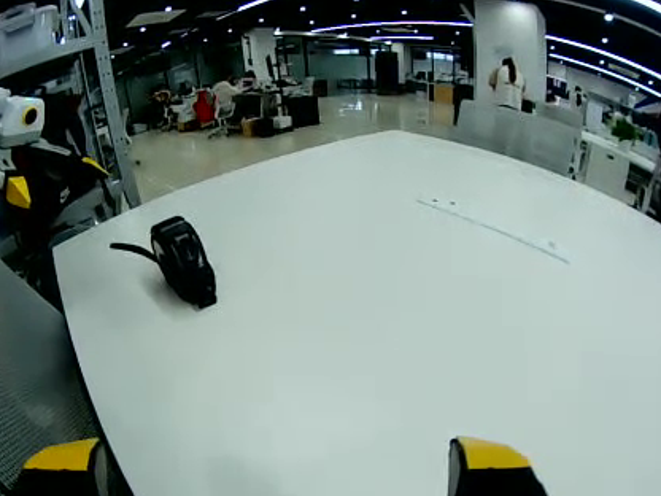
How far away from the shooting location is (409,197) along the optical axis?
0.612 meters

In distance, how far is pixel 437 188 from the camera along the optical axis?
66.3cm

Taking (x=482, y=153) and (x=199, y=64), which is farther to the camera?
(x=199, y=64)

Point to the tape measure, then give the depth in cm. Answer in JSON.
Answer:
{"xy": [185, 259], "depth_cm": 33.1}

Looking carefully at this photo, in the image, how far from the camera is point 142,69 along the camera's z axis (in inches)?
194.15

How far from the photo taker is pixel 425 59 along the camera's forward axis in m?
5.848

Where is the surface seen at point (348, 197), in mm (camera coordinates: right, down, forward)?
(34, -91, 610)

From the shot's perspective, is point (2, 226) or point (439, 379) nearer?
point (439, 379)

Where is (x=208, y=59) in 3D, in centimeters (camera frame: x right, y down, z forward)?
(-215.0, -370.4, 544.3)

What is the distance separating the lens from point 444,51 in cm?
559.3

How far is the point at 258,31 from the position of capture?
545.4 cm

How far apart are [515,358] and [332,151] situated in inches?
29.53

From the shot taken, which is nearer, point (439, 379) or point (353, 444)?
point (353, 444)

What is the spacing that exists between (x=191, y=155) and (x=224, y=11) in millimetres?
3377

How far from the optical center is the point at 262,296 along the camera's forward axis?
1.197 feet

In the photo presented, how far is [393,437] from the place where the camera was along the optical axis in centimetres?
21.7

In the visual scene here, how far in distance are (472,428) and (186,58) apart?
6.867 metres

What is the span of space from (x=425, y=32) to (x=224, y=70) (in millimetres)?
4039
